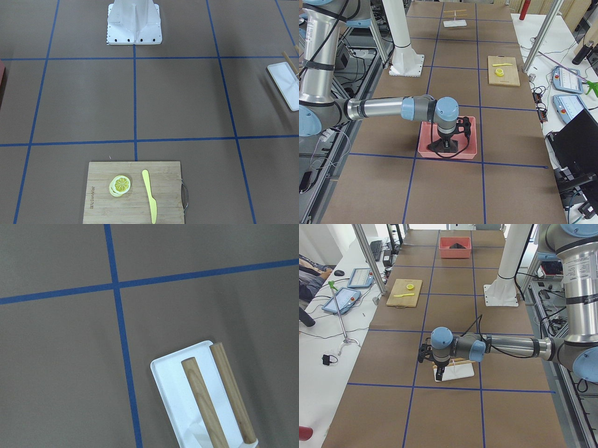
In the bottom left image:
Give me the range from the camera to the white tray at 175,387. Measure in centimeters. 34.1 cm.
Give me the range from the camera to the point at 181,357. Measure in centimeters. 34.4 cm.
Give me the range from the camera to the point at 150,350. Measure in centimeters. 34.4 cm.
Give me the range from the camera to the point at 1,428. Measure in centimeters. 32.8 cm.
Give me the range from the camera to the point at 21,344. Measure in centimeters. 33.4 cm.
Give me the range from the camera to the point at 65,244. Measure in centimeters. 34.2 cm.
